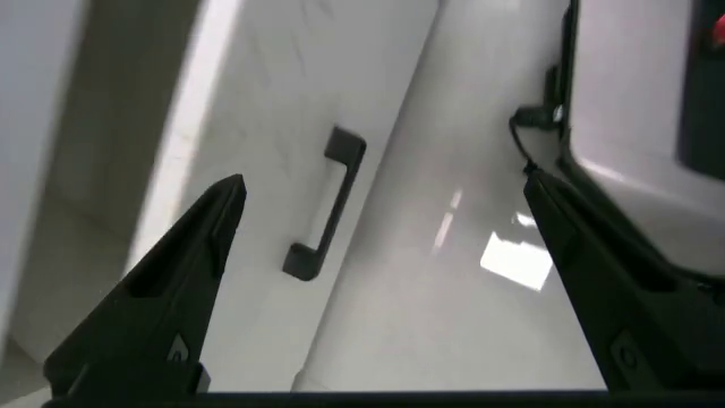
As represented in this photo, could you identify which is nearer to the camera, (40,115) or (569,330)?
(40,115)

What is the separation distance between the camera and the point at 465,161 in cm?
63.7

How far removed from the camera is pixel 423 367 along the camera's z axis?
2.159 feet

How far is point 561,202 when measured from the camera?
11.5 centimetres

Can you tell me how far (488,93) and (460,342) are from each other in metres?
0.423

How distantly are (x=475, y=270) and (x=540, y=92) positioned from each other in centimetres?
30.3

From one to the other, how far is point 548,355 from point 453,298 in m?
0.165

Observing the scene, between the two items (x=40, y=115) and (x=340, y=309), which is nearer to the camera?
(x=40, y=115)

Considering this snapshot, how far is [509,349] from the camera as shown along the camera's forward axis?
23.78 inches

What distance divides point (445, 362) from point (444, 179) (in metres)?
0.316

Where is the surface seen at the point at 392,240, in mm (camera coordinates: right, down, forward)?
(49, 57, 670)

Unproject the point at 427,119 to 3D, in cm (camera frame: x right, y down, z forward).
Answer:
(10.7, -15.4, 64.5)

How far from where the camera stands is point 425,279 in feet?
2.185

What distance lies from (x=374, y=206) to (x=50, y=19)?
44.2 cm

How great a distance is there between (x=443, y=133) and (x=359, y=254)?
0.257 meters

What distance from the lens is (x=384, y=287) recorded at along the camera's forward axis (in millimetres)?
680

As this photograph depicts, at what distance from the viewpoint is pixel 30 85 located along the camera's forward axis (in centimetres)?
15.3

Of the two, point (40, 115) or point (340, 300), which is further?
point (340, 300)

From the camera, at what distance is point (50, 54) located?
0.510ft

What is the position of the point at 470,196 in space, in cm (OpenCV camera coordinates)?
(17.9, -2.1, 63.6)

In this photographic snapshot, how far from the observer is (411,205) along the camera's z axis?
65.9 cm
